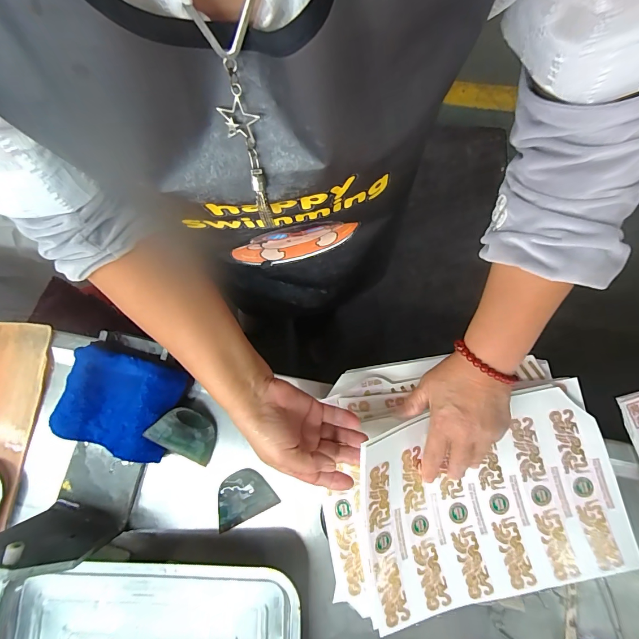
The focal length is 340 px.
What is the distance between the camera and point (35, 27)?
0.124 meters

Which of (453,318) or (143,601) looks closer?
(143,601)

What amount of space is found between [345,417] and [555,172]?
28.4 centimetres

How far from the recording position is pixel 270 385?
0.335 meters

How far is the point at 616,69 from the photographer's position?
197mm

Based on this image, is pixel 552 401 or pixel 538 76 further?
pixel 552 401

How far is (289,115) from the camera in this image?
6.45 inches

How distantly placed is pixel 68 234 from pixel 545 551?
0.566 meters

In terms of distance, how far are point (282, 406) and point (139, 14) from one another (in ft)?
0.945

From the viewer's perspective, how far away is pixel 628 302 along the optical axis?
5.119ft

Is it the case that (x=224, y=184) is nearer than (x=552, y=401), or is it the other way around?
(x=224, y=184)

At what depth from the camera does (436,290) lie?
1.115m

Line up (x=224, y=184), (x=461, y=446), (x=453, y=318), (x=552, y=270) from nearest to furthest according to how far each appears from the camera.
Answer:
1. (x=224, y=184)
2. (x=552, y=270)
3. (x=461, y=446)
4. (x=453, y=318)

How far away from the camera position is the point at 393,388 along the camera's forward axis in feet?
1.498

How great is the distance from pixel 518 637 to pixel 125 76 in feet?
2.097

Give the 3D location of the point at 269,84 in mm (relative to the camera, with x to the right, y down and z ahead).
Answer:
(-23, -109, 159)

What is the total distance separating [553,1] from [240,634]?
0.601 m

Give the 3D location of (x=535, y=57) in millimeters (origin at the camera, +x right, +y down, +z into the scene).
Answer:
(134, -162, 213)

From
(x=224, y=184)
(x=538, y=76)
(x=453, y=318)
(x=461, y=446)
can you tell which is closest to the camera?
(x=224, y=184)

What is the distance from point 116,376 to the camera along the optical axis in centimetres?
46.7

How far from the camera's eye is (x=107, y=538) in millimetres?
426

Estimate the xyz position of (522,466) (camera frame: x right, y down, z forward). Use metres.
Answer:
(0.238, 0.172, 0.403)

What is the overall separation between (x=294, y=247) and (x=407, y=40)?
21.0 centimetres
